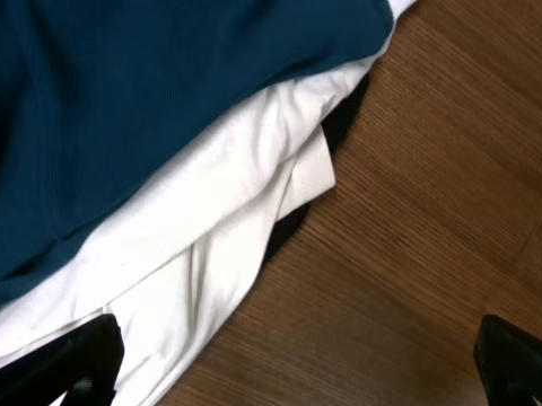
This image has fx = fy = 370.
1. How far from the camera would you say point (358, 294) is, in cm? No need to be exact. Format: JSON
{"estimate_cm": 21}
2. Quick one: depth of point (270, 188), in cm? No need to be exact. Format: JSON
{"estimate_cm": 18}
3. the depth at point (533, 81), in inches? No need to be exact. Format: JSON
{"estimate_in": 8}
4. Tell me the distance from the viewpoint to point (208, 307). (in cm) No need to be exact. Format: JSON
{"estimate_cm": 18}
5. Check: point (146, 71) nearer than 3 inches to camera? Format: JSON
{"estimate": false}
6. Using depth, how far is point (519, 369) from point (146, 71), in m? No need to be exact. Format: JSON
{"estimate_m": 0.16}
